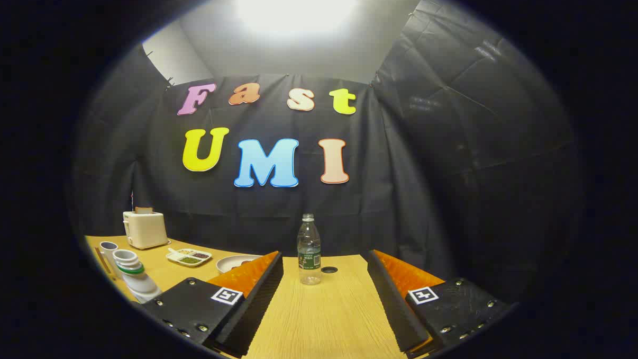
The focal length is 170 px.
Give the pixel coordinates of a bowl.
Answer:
[234,263]

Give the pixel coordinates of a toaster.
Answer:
(144, 229)

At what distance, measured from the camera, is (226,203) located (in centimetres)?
75.3

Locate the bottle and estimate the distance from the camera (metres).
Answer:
(309, 249), 0.399 metres

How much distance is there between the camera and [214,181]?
76.6 centimetres

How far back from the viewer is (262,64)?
3.302ft

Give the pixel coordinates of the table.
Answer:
[324,316]

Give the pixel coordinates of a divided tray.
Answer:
[188, 257]

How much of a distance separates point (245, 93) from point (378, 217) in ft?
3.784

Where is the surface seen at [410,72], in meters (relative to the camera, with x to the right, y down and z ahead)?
(0.532, -0.747, 0.740)

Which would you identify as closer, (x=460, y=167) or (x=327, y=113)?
(x=460, y=167)

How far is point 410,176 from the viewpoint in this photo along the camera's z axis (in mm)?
814

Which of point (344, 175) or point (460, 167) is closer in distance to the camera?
point (460, 167)

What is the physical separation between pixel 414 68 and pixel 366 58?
60.0cm

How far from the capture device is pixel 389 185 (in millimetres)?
874

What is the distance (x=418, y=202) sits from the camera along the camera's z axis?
0.747m

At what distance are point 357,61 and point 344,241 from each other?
5.139ft

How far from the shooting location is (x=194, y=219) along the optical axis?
0.701 metres

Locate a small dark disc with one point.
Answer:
(329,270)

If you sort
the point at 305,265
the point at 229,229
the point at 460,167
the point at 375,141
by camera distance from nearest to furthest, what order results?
1. the point at 305,265
2. the point at 460,167
3. the point at 229,229
4. the point at 375,141

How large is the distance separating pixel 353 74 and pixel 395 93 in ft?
1.365

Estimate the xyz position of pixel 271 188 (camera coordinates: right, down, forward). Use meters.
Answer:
(-0.227, 0.050, 0.809)

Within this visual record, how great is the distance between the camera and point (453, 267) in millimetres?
500
